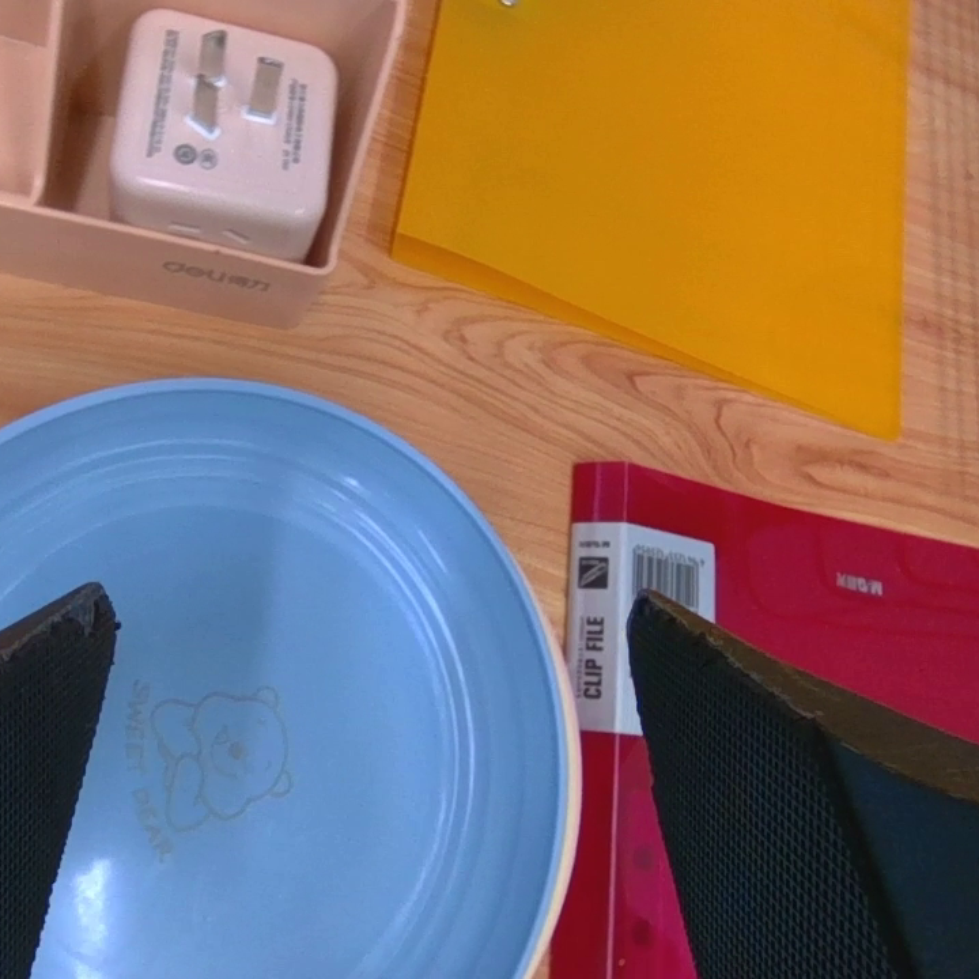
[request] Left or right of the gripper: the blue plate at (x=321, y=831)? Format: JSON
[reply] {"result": "left"}
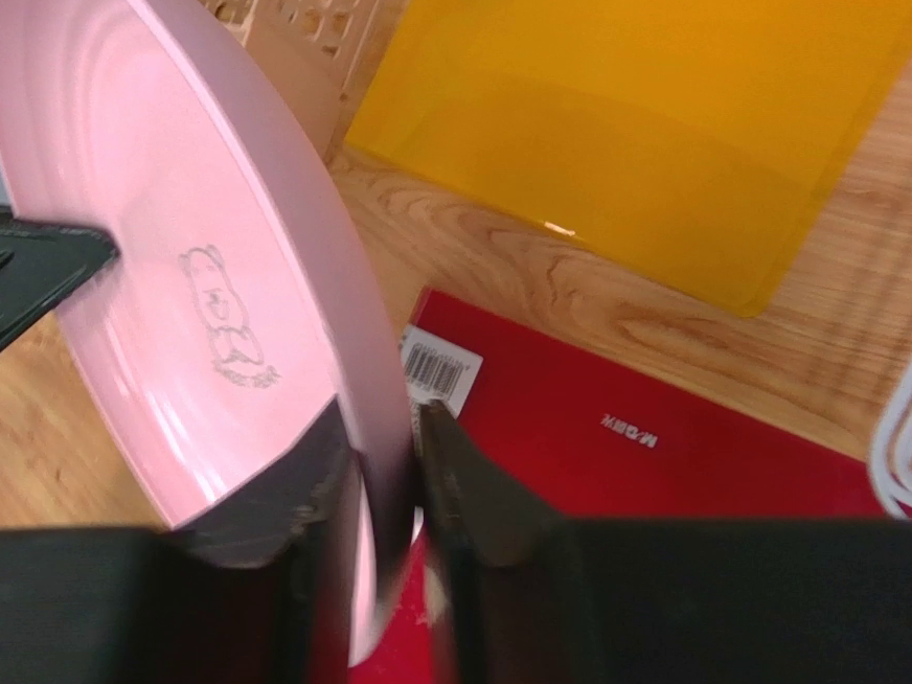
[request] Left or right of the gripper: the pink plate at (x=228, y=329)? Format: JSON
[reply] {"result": "left"}
